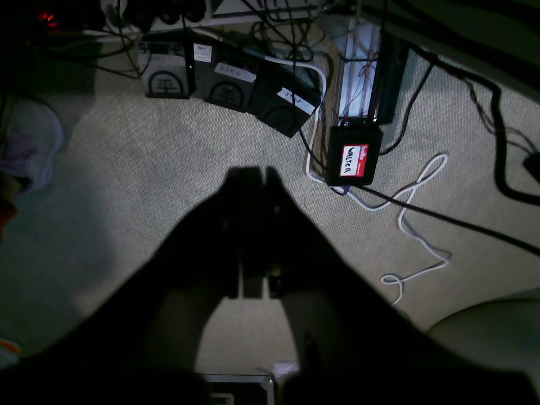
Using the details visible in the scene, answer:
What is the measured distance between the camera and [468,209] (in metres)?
0.608

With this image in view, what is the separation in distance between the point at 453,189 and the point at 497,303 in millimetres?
382

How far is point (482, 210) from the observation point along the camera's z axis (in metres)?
0.608

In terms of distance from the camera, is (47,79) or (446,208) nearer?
(47,79)

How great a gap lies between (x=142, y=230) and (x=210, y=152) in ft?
0.789

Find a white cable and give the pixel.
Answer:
[402,221]

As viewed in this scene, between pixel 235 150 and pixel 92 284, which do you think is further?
pixel 92 284

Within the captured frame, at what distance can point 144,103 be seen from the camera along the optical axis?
46.9 cm

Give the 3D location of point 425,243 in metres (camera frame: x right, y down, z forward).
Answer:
(0.323, 0.086, 0.660)

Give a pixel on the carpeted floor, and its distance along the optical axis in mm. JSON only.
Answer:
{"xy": [136, 168], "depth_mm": 535}

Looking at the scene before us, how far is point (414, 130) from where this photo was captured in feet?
1.720

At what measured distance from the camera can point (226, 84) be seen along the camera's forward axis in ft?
1.449

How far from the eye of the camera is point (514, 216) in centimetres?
61.3

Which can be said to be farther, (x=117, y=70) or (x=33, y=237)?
(x=33, y=237)

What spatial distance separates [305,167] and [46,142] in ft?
1.481

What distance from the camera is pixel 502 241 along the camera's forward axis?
652mm

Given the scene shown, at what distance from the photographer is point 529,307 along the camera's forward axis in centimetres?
75.6

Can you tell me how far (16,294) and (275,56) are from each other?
0.865 meters

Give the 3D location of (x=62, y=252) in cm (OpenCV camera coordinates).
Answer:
(-47.1, 11.4, 65.9)
